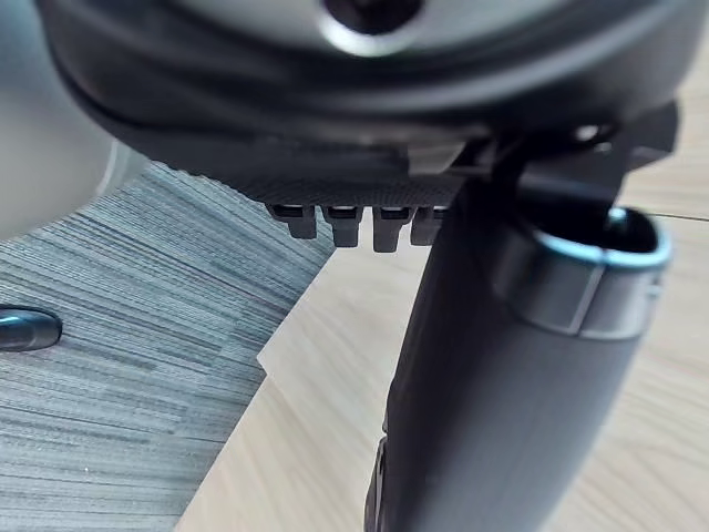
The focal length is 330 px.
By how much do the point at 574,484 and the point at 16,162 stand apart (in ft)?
1.487

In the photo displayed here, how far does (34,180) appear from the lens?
12.2 cm

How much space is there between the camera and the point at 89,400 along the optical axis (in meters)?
0.571

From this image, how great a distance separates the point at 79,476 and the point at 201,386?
250 mm

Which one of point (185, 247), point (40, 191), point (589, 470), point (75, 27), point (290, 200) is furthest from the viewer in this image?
point (185, 247)

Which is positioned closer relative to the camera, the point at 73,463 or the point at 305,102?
the point at 305,102

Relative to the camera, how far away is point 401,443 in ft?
0.220

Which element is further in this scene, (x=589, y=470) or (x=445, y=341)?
(x=589, y=470)

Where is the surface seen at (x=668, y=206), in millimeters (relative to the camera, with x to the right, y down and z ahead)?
(305, -78, 336)

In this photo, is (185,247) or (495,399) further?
(185,247)

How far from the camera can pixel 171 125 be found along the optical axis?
1.95 inches

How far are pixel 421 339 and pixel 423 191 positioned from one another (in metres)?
0.029

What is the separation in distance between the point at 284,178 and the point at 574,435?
2.58 inches

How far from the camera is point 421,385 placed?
0.061 meters

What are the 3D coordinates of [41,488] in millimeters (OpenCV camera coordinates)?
(-578, 363, 567)

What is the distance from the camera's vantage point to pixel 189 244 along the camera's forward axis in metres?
0.582

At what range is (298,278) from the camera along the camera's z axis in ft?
2.369

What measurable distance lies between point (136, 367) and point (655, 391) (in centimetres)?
74.9

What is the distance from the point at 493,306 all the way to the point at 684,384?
384 millimetres

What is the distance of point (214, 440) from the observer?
73.3 cm

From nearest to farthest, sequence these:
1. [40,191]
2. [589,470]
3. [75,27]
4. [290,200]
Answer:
[75,27], [290,200], [40,191], [589,470]

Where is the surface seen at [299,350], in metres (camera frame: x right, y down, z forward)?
(-0.143, 0.140, 0.683)

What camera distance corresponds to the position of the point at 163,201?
1.774ft
